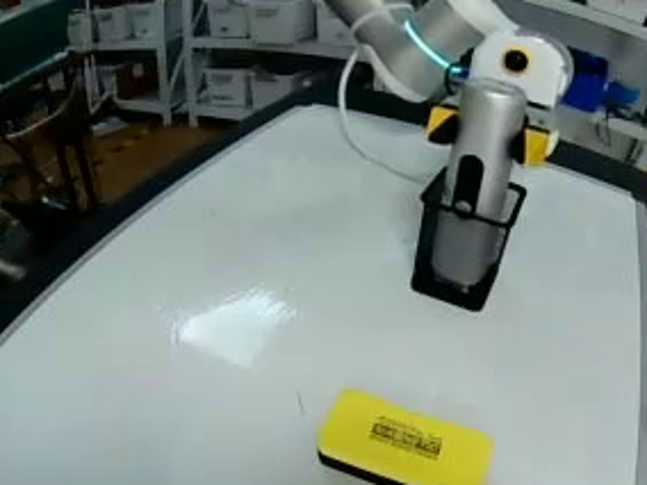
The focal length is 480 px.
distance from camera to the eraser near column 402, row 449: 11 inches
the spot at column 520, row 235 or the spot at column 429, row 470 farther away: the spot at column 520, row 235
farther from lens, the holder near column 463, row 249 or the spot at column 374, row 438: the holder near column 463, row 249
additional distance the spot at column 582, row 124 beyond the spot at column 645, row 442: 70 inches
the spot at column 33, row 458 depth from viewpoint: 12 inches
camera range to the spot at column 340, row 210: 22 inches
